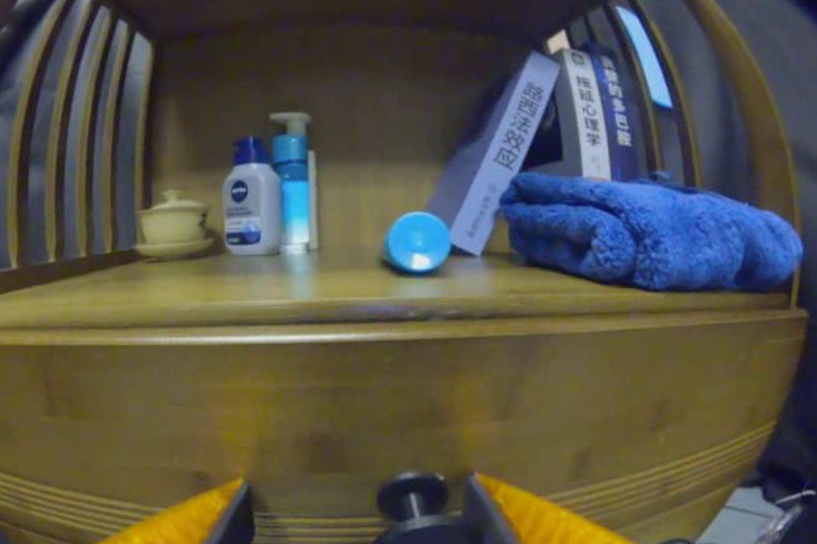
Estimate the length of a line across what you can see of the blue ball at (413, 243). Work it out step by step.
Physical size ≈ 3.4 cm
Opposite edges: (383, 243), (451, 243)
Size in the image = 451 - 383 = 68 px
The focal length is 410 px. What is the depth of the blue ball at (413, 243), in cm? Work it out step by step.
Depth = focal length * physical size / size in the image = 410 * 3.4 / 68 = 20.5 cm
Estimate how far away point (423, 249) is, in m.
0.20
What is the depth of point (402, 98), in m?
0.43
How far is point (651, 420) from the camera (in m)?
0.15
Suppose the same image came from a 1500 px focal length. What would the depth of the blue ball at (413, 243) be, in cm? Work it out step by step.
Depth = focal length * physical size / size in the image = 1500 * 3.4 / 68 = 75.0 cm
